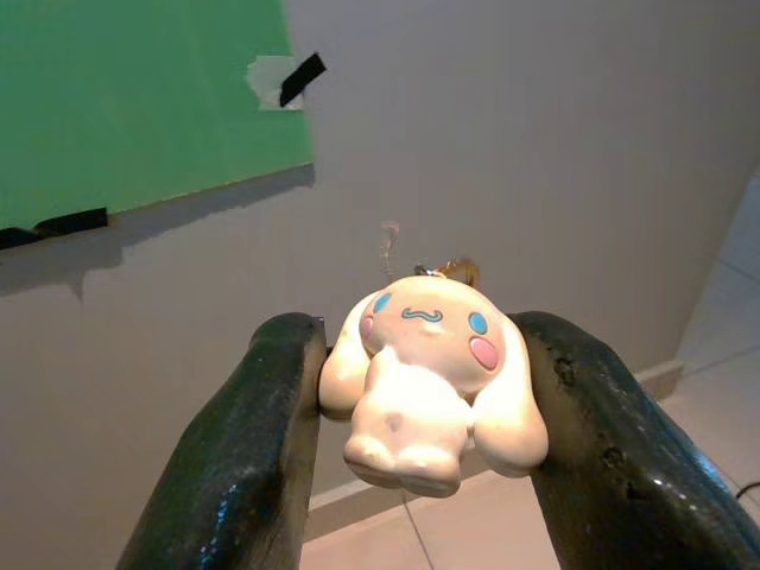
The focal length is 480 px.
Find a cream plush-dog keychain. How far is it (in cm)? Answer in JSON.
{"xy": [422, 385], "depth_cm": 7.6}
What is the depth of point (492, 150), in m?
0.558
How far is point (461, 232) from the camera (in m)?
0.604
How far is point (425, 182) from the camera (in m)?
0.549
